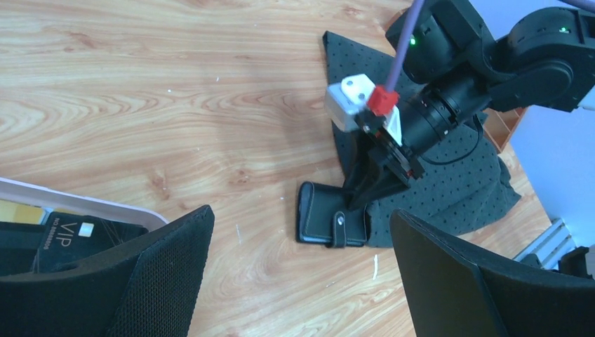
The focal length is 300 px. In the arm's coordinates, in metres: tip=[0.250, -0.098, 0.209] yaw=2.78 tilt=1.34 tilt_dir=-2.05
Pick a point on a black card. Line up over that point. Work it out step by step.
Black card: at (79, 235)
Going straight down, the gripper lands at: (212, 261)
Error right in the picture ≈ -0.116 m
Error up in the picture ≈ 0.007 m
Picture right, in the arm's axes = (cos(yaw), sin(yaw)) = (cos(2.78), sin(2.78)) = (-0.935, 0.354)
Picture up, in the arm's axes = (-sin(yaw), cos(yaw)) = (-0.354, -0.935)
Move = error right × picture right + error up × picture up = -0.116 × (-0.935, 0.354) + 0.007 × (-0.354, -0.935) = (0.106, -0.048) m
New position = tip + move = (0.250, -0.098) + (0.106, -0.048) = (0.356, -0.146) m
Distance to move = √(0.106² + (-0.048)²) = 0.116 m
Lined up before moving (within 0.02 m)? 0.116 ≥ 0.02, so no
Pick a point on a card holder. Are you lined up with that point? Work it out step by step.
Card holder: at (331, 226)
Going straight down, the gripper lands at: (212, 261)
Error right in the picture ≈ 0.133 m
Error up in the picture ≈ 0.052 m
Picture right, in the arm's axes = (cos(yaw), sin(yaw)) = (cos(2.78), sin(2.78)) = (-0.935, 0.354)
Picture up, in the arm's axes = (-sin(yaw), cos(yaw)) = (-0.354, -0.935)
Move = error right × picture right + error up × picture up = 0.133 × (-0.935, 0.354) + 0.052 × (-0.354, -0.935) = (-0.143, -0.002) m
New position = tip + move = (0.250, -0.098) + (-0.143, -0.002) = (0.107, -0.100) m
Distance to move = √((-0.143)² + (-0.002)²) = 0.143 m
Lined up (within 0.02 m)? 0.143 ≥ 0.02, so no
